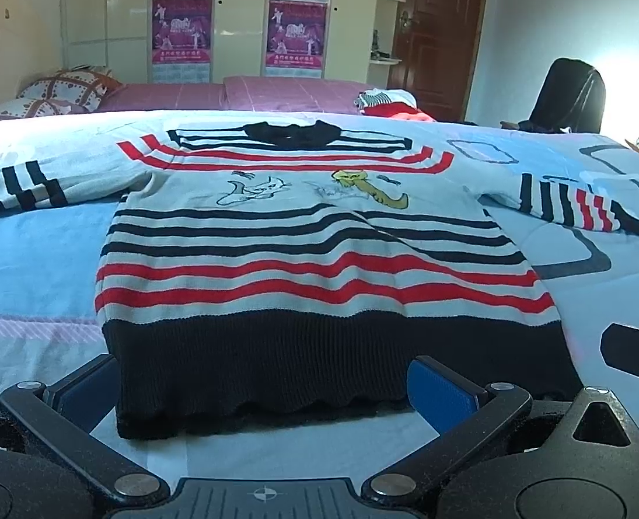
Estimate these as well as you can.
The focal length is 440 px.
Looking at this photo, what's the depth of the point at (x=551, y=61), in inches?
107.9 in
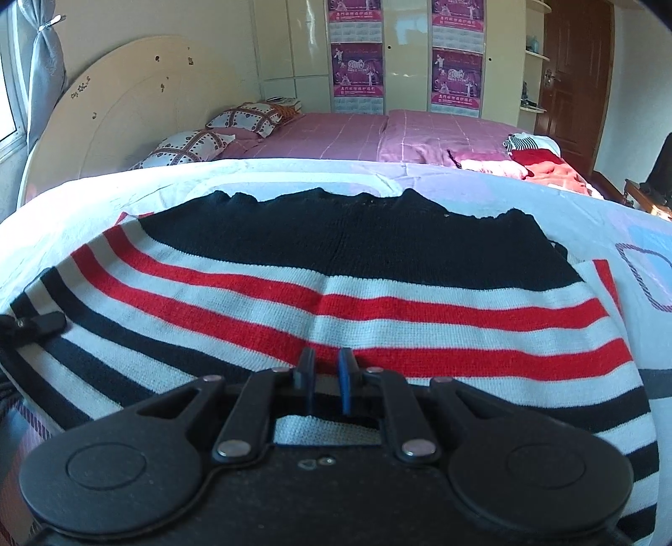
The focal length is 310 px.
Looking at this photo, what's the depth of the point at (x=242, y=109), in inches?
59.0 in
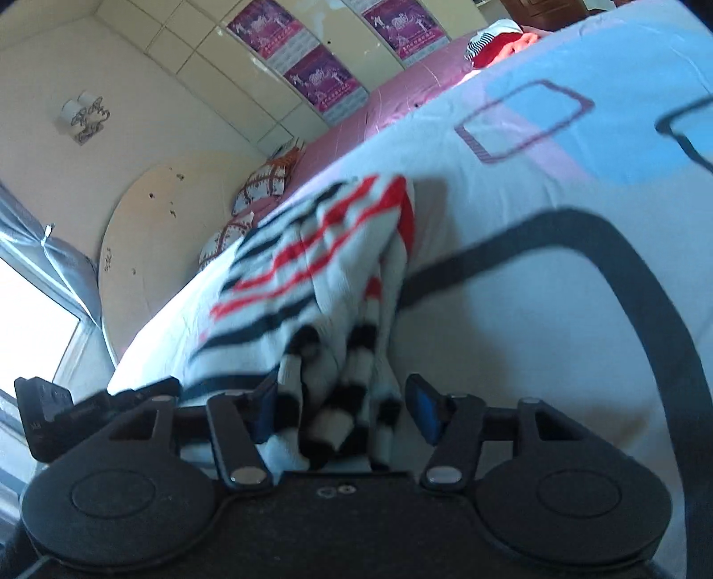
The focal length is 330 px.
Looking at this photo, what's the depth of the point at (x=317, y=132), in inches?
94.8 in
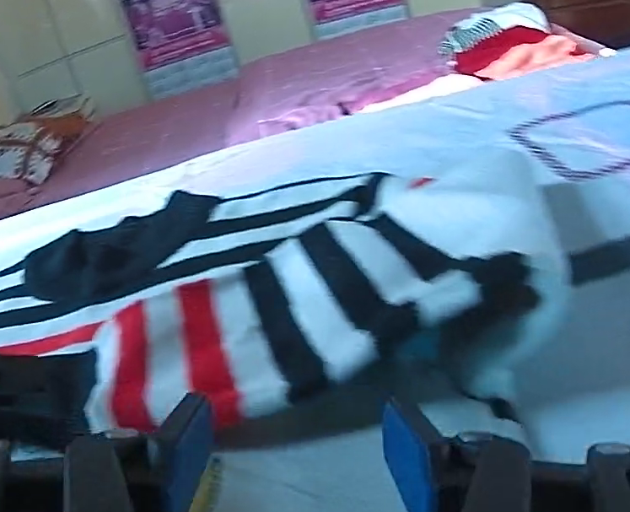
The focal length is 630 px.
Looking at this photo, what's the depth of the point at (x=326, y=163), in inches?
18.2 in
